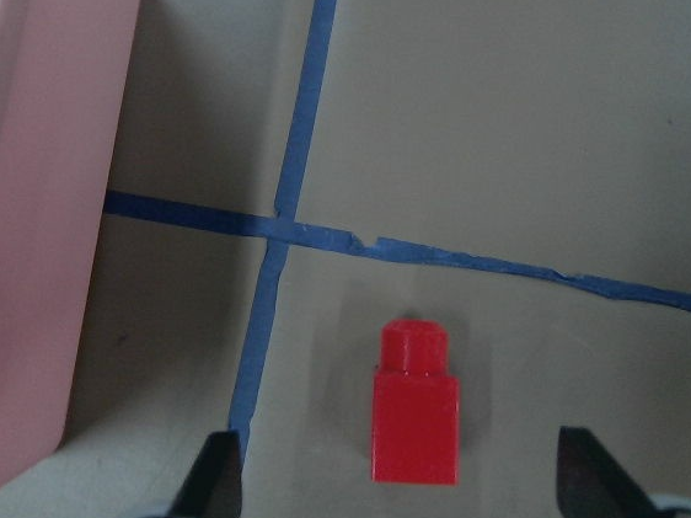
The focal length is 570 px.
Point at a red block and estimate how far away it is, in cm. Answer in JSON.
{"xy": [416, 394], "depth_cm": 20.7}
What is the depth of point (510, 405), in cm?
23.6
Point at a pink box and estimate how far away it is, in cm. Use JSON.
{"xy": [58, 4], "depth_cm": 17.6}
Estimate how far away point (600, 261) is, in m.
0.245
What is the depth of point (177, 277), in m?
0.243
